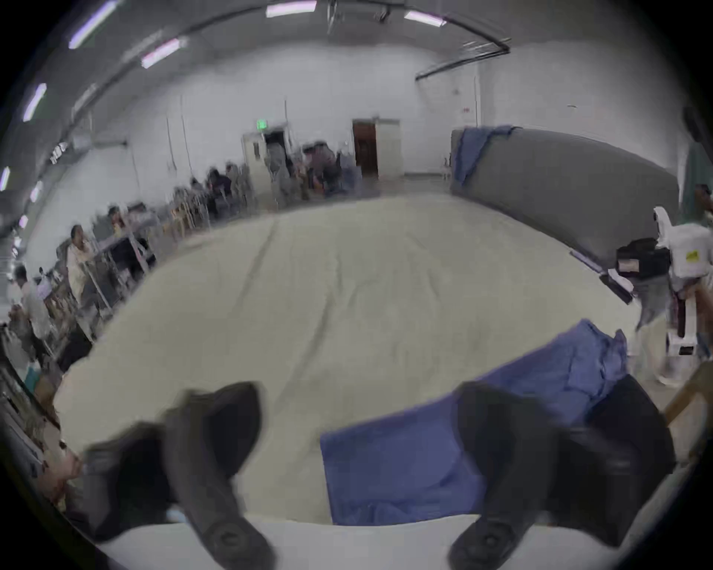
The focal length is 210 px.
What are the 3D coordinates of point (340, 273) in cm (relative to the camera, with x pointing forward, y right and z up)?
(56.6, -4.4, 3.2)

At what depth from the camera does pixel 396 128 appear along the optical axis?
582.3cm

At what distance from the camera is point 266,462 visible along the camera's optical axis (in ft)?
0.66

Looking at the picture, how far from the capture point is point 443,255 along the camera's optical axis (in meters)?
0.61

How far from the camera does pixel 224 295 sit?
52.4cm

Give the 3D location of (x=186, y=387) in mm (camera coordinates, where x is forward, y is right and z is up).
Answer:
(286, -324, -195)

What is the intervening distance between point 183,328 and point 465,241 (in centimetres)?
92.1

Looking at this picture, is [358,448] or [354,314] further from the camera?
[354,314]

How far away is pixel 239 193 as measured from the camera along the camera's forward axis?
4060 millimetres

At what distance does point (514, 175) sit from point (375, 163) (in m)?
6.67

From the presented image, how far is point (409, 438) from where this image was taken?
220 millimetres

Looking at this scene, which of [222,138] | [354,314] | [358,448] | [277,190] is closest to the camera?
[358,448]

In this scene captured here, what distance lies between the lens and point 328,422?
0.814 feet

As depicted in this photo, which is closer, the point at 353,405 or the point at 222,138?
the point at 353,405

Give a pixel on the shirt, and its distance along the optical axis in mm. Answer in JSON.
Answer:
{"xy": [409, 462], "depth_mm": 193}

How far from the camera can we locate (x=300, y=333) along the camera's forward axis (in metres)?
0.40

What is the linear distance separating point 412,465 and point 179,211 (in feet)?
18.34

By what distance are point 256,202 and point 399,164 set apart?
16.153 ft
